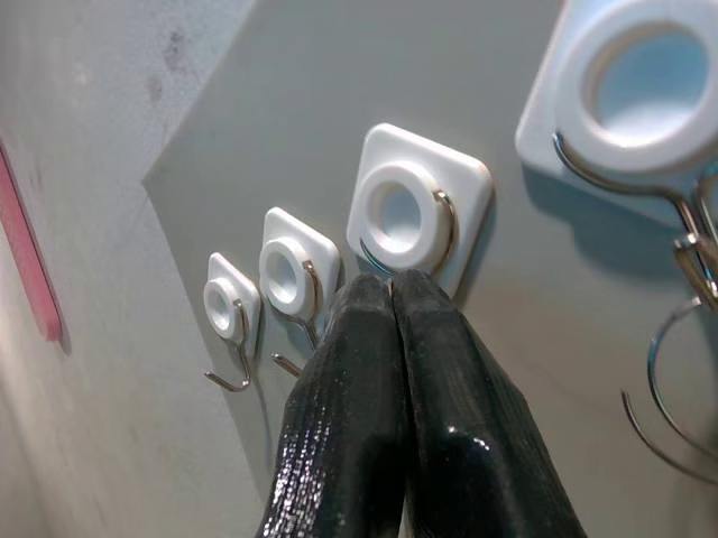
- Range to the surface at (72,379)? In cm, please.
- Somewhere near 61 centimetres.
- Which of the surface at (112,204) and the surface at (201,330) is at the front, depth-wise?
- The surface at (201,330) is in front.
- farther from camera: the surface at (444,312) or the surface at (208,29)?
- The surface at (208,29) is more distant.
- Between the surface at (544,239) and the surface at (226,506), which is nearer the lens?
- The surface at (544,239), I think.
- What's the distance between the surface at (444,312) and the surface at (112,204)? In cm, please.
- They're about 31 centimetres apart.
